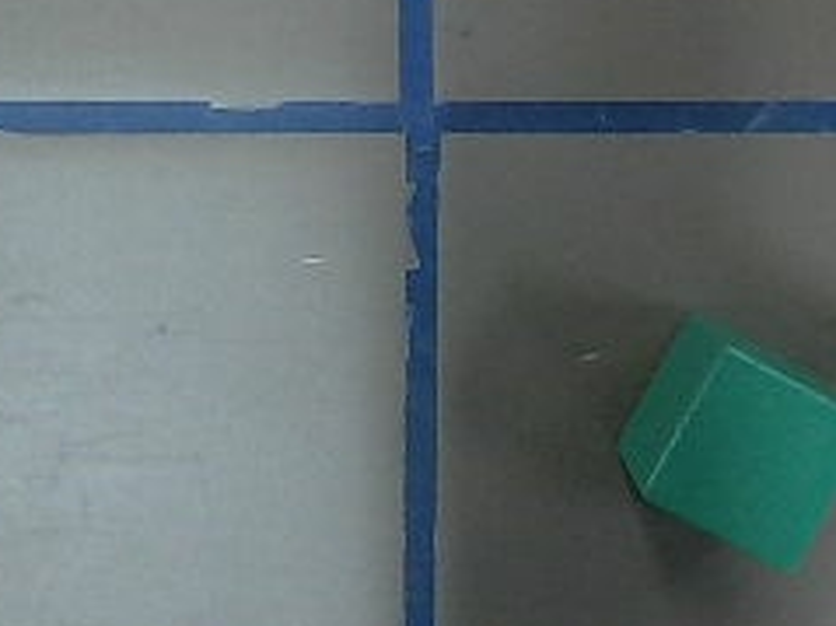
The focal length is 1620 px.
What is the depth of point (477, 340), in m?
0.496
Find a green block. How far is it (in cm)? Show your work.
Pixel: (739, 445)
Edges: (697, 525), (786, 366)
Size in pixels = √((786 − 697)² + (525 − 366)²) = 182 px
Physical size ≈ 5.1 cm
Depth = focal length × physical size / size in pixels = 1620 × 5.1 / 182 = 45.4 cm
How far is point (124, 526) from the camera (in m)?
0.498
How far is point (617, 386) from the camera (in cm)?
49.9
